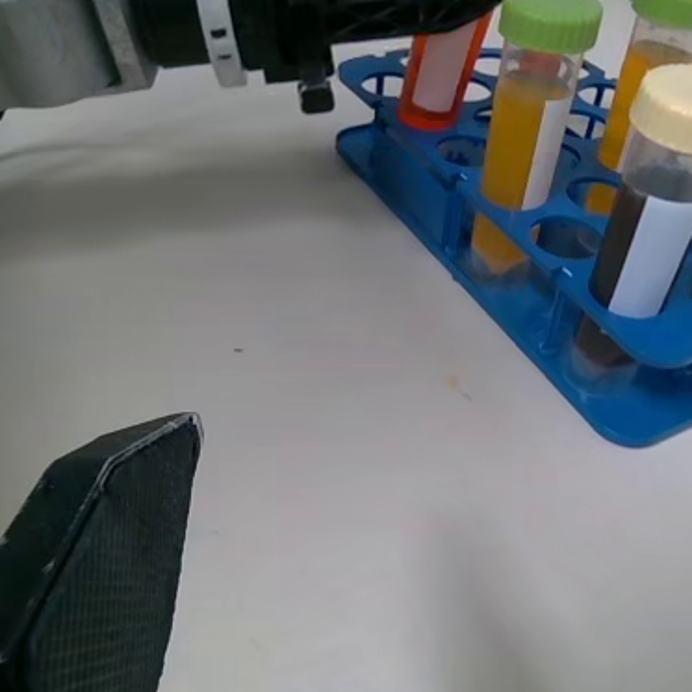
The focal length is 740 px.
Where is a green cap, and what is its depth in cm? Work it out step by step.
Pixel: (542, 17)
Opposite edges: (501, 13), (600, 25)
Apparent size = sqrt((600 - 501)^2 + (25 - 13)^2) = 100 px
True size ≈ 3.4 cm
Depth = focal length * true size / apparent size = 740 * 3.4 / 100 = 25.2 cm
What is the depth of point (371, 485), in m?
0.245
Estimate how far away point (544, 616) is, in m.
0.216
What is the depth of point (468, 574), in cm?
22.4
